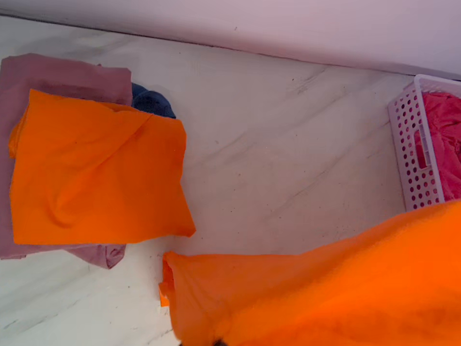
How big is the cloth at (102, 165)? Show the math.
Real size: about 20.1 cm
Endpoints: (15, 167), (182, 165)
Size in pixels = sqrt((182 - 15)^2 + (167 - 165)^2) = 167 px
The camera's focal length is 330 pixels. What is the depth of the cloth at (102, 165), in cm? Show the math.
Depth = focal length * real size / size in pixels = 330 * 20.1 / 167 = 39.7 cm
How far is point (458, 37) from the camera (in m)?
0.600
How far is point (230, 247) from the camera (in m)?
0.494
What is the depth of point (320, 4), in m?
0.517
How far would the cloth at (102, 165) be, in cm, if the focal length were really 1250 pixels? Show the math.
Depth = focal length * real size / size in pixels = 1250 * 20.1 / 167 = 150.4 cm
